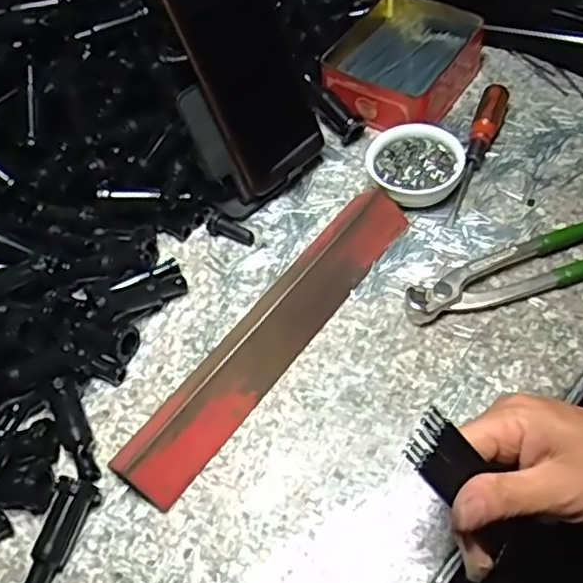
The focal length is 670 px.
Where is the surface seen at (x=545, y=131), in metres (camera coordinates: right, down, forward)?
(0.211, -0.133, 0.539)

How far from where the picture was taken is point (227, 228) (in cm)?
50.9

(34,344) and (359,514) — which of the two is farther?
(34,344)

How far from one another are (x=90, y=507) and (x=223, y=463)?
7.8 cm

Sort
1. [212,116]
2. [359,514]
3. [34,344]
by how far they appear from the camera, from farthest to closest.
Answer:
[212,116] → [34,344] → [359,514]

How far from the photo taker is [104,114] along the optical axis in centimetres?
51.6

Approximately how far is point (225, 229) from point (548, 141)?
0.272 meters

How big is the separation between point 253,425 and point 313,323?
0.079 m

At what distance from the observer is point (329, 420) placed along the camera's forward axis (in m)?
0.417

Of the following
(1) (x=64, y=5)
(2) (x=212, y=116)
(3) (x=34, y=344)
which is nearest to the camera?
(3) (x=34, y=344)

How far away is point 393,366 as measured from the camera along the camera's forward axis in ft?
1.423

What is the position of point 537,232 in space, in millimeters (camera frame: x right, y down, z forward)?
(181, -43, 480)

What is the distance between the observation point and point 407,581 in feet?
1.178

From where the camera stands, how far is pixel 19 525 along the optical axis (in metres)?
0.406

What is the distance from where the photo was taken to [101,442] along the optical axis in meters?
0.429

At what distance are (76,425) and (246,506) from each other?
4.62 inches

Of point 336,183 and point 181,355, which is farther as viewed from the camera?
point 336,183

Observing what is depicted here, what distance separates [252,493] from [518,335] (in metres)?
0.198

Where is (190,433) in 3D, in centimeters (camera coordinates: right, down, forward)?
(-6.0, 8.4, 40.5)

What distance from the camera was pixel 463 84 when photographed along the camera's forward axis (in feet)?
1.924

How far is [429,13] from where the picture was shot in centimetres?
58.8

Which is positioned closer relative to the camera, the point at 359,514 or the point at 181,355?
the point at 359,514

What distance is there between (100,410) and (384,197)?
0.802 ft
